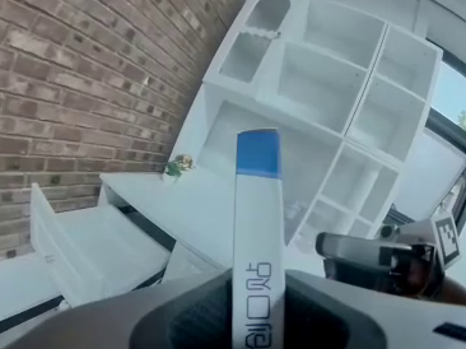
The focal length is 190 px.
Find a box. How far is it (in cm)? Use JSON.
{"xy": [257, 271], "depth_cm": 8.3}
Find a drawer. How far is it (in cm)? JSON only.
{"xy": [94, 247], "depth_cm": 48.8}
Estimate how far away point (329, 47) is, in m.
0.928
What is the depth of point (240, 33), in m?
0.808
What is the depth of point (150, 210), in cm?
55.3
